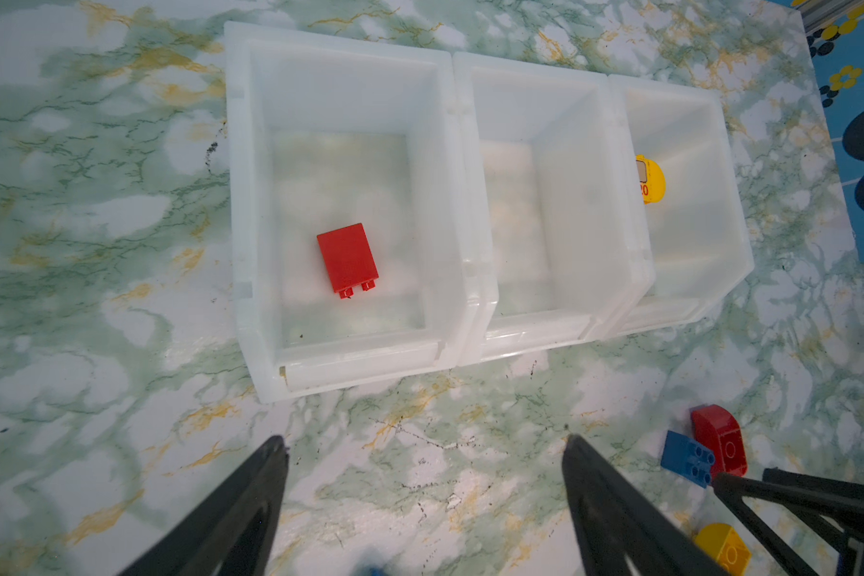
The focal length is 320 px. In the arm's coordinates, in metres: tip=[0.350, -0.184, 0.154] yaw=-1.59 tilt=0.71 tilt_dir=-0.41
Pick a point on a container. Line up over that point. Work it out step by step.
Container: pixel (242, 224)
Spot straight below the gripper: (356, 382)
Gap right in the image ~ -0.066 m
Gap up in the image ~ 0.078 m
Image right, in the arm's axes = (cos(yaw), sin(yaw)) = (cos(-1.59), sin(-1.59)) = (-0.019, -1.000)
Image up, in the arm's axes = (-sin(yaw), cos(yaw)) = (1.000, -0.019)
Move = gap right * image right + gap up * image up = -0.066 * (-0.019, -1.000) + 0.078 * (1.000, -0.019) = (0.079, 0.065) m
Goal = tip + move = (0.350, -0.184) + (0.079, 0.065) = (0.429, -0.119) m
Length of the move = sqrt(0.079**2 + 0.065**2) = 0.102 m
Lined up to begin with (within 0.02 m)? 0.102 >= 0.02, so no
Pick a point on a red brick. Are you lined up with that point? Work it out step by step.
Red brick: pixel (348, 258)
Spot straight below the gripper: (356, 382)
Gap right in the image ~ -0.011 m
Gap up in the image ~ 0.078 m
Image right, in the arm's axes = (cos(yaw), sin(yaw)) = (cos(-1.59), sin(-1.59)) = (-0.019, -1.000)
Image up, in the arm's axes = (-sin(yaw), cos(yaw)) = (1.000, -0.019)
Move = gap right * image right + gap up * image up = -0.011 * (-0.019, -1.000) + 0.078 * (1.000, -0.019) = (0.078, 0.010) m
Goal = tip + move = (0.350, -0.184) + (0.078, 0.010) = (0.428, -0.174) m
Length of the move = sqrt(0.078**2 + 0.010**2) = 0.079 m
Lined up (within 0.02 m)? 0.079 >= 0.02, so no
